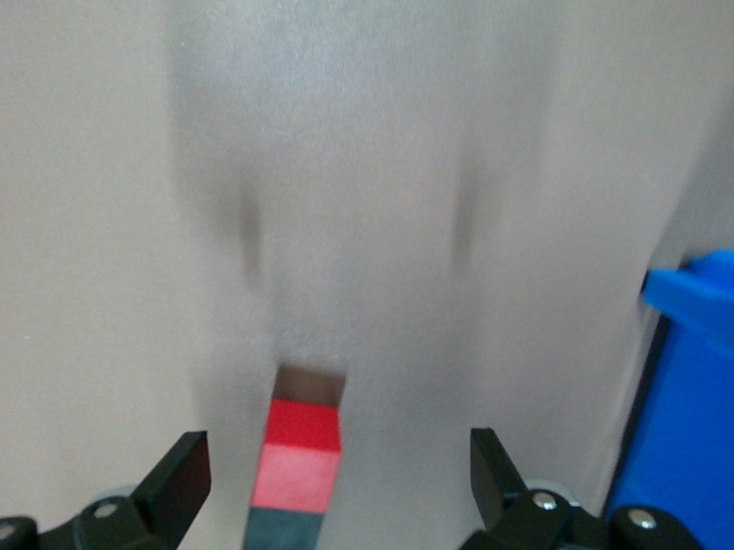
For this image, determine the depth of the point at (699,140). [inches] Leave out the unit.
7.9
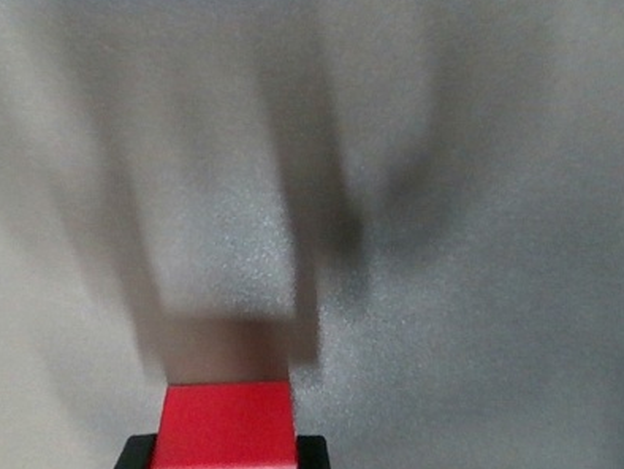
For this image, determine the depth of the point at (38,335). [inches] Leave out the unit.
6.4
